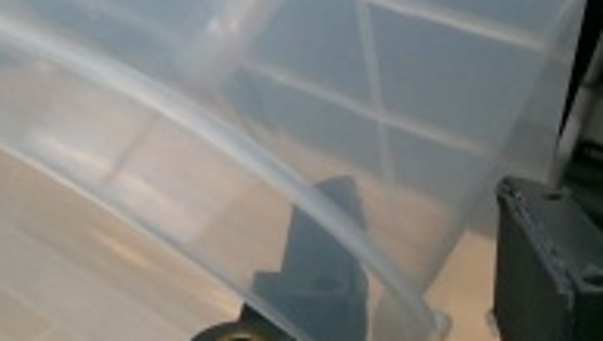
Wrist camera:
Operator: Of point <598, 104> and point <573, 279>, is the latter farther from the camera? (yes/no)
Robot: No.
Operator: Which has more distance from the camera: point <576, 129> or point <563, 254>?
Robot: Point <576, 129>.
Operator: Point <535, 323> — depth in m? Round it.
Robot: 0.08 metres.
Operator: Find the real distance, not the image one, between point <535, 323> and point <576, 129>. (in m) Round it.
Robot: 1.70 metres.
